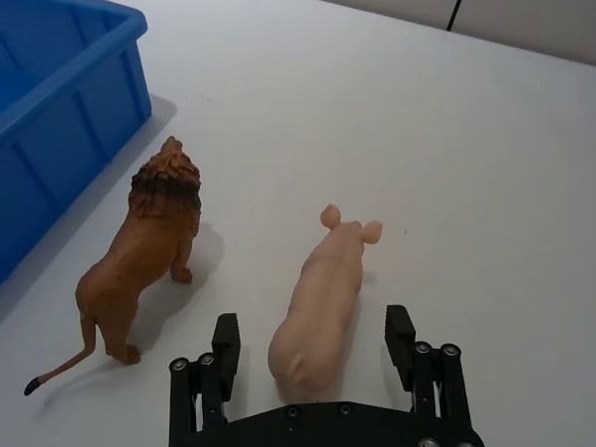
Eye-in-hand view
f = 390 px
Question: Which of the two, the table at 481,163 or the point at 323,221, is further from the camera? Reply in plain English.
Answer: The farther one is the table at 481,163.

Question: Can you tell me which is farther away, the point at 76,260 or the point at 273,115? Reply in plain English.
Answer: The point at 273,115 lies farther out.

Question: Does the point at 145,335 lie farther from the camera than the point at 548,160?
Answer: no

